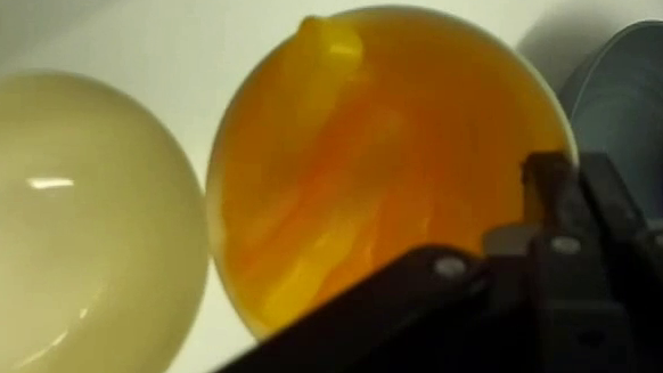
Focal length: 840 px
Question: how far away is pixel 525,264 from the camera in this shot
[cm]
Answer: 13.0 cm

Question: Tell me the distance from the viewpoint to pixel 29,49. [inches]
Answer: 9.1 in

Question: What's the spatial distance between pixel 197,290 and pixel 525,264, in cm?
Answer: 11.9 cm

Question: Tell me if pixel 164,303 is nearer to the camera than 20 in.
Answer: Yep

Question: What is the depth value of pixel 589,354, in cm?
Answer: 9.5 cm

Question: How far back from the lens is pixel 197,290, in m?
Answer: 0.228 m

